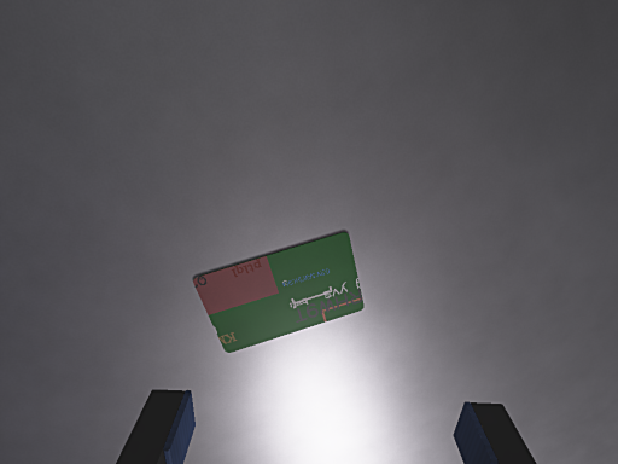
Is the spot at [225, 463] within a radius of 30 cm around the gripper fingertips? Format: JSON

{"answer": true}

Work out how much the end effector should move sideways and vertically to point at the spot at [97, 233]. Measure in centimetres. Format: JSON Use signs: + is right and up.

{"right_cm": -10.5, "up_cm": 2.4}

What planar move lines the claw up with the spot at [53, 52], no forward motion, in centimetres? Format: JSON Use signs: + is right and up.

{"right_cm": -10.4, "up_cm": 10.0}

